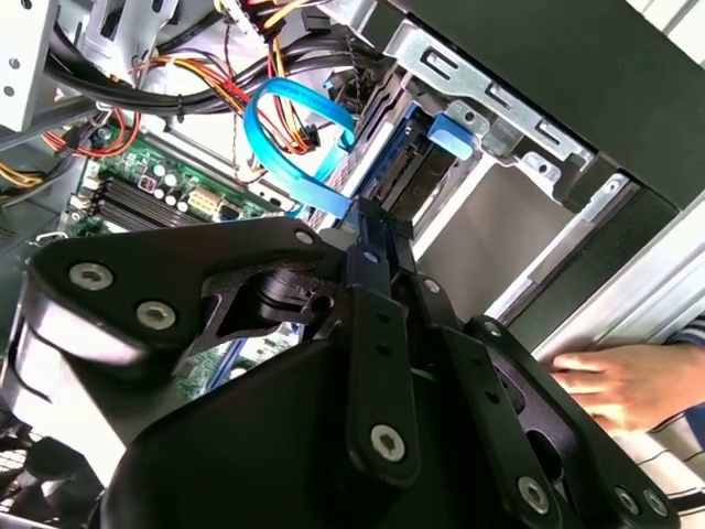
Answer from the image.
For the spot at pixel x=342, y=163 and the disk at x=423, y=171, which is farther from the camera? the spot at pixel x=342, y=163
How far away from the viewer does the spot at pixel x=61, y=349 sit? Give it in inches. 2.7 inches
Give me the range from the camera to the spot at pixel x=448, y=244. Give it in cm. 30.8 centimetres
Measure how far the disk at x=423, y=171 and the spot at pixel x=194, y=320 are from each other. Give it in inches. 4.7 inches
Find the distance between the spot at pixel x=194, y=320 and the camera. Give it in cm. 7.3 centimetres
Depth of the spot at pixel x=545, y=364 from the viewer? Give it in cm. 41.5 centimetres
